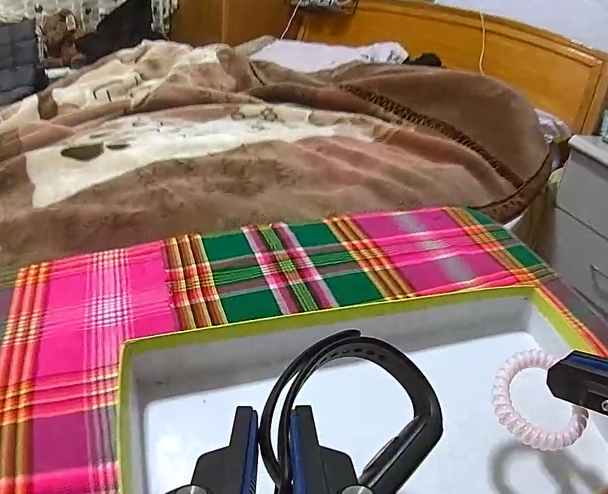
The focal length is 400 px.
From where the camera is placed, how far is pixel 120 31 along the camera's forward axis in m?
1.878

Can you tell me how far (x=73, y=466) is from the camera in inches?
5.88

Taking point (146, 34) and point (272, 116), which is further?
point (146, 34)

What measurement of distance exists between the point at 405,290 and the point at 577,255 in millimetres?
701

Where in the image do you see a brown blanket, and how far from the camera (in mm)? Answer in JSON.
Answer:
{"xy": [184, 145], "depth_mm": 650}

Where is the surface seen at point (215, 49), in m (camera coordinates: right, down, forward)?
(-0.283, -0.683, 1.222)

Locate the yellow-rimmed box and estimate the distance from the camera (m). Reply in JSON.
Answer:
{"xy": [177, 341], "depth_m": 0.193}

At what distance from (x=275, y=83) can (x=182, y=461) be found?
1.148 m

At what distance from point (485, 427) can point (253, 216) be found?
377mm

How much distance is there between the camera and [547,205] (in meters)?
0.787

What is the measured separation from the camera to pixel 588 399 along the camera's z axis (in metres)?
0.136

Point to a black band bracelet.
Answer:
(386, 373)

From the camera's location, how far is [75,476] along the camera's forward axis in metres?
0.145

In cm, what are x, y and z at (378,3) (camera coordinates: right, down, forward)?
(33.3, -106.3, 148.0)

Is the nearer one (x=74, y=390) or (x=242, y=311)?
(x=74, y=390)

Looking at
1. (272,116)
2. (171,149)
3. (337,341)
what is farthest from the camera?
(272,116)

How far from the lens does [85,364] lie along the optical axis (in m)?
0.204

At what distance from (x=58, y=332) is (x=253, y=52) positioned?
1688 millimetres

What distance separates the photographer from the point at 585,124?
0.928 metres

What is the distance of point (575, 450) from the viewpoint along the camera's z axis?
181mm
